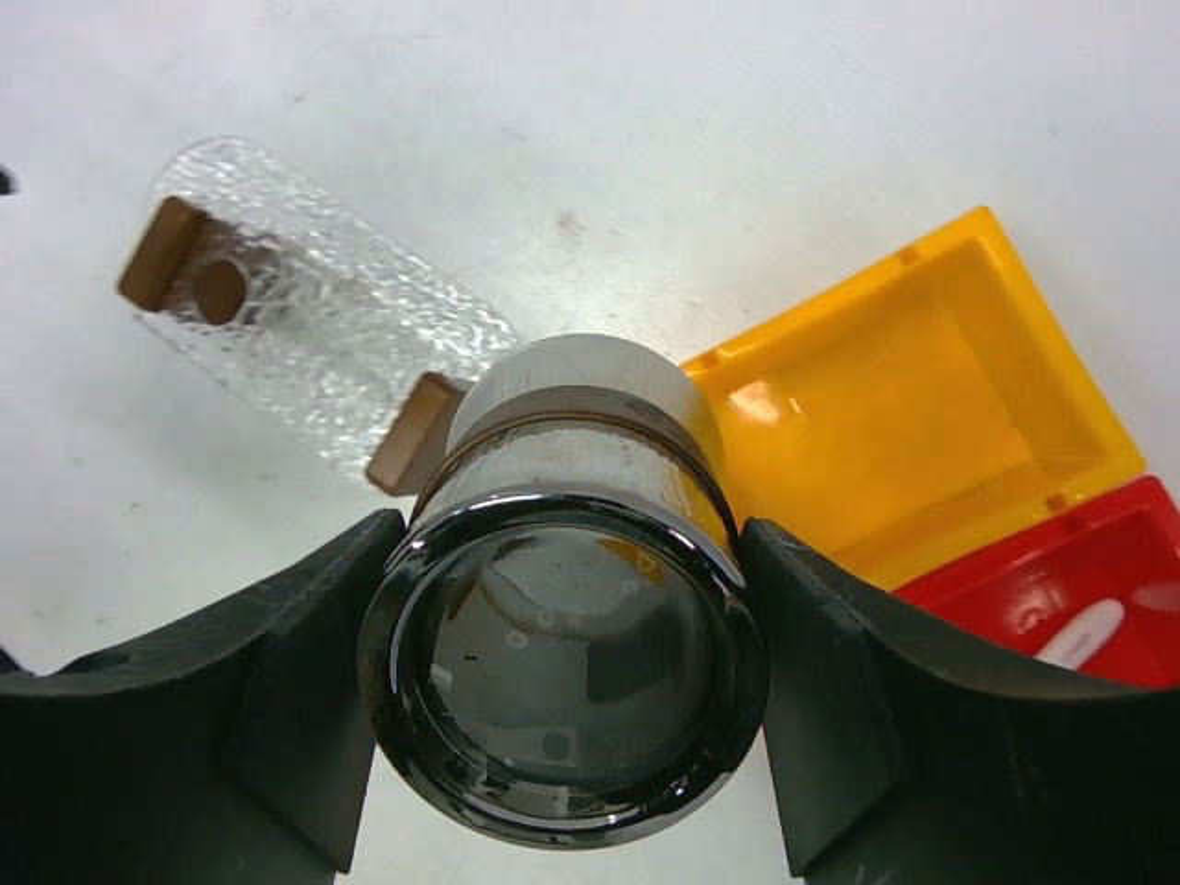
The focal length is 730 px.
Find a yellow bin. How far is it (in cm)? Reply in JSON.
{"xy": [915, 415], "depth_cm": 35.7}
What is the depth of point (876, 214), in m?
0.36
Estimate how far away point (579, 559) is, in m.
0.11
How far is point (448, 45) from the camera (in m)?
0.42
